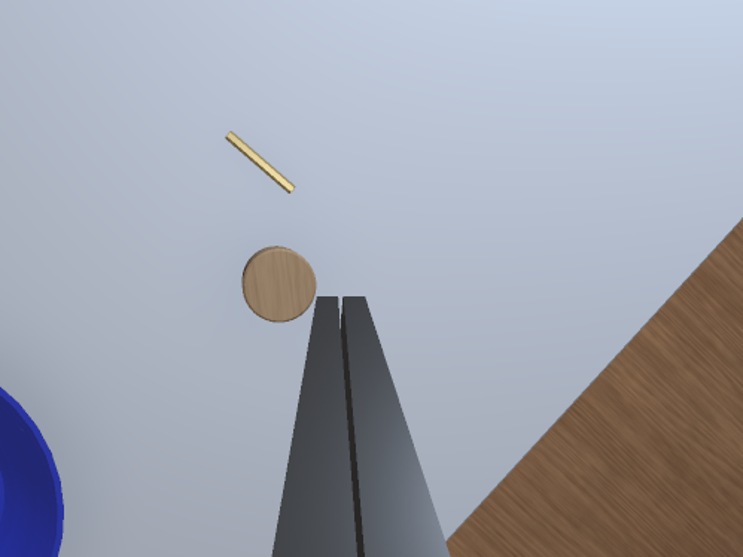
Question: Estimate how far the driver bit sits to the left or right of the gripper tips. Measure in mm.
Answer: 26 mm left

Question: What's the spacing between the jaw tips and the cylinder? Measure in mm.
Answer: 153 mm

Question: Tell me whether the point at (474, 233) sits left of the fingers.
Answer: No

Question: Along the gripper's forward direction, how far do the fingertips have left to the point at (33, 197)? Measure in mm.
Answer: 147 mm

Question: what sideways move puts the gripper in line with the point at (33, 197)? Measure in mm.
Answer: 137 mm left

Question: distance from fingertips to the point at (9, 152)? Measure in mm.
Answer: 233 mm

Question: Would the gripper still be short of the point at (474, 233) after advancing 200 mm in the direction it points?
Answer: No

